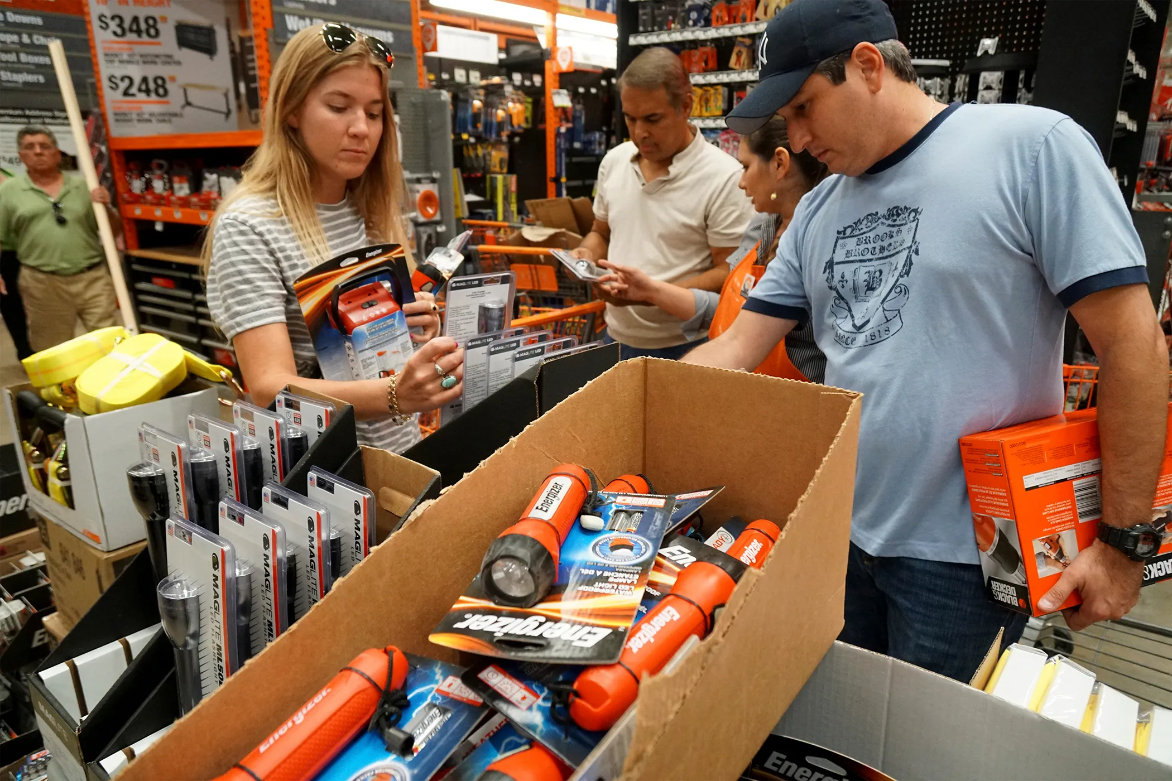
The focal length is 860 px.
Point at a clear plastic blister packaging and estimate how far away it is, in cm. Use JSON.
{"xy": [201, 609], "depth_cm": 101.4}
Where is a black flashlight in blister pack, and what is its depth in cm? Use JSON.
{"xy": [183, 636], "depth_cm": 100.8}
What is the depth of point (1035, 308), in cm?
148.3
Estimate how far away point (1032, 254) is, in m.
1.456
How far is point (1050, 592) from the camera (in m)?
1.452
